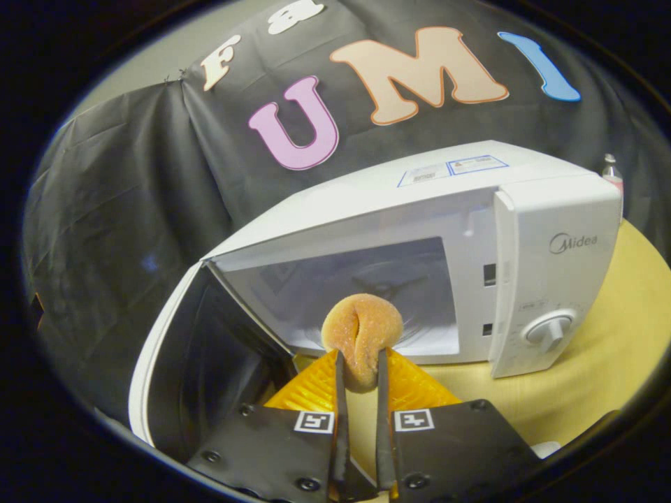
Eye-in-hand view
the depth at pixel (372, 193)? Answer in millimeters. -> 181 mm, roughly.
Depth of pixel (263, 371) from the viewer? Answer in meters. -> I'd estimate 0.295 m.
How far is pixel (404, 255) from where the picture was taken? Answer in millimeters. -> About 415 mm.
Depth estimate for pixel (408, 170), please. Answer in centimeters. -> It's roughly 21.4 cm from the lens.
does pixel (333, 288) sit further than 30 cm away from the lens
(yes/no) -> Yes.
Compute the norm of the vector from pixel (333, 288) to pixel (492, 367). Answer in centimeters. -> Estimated: 30.5 cm.
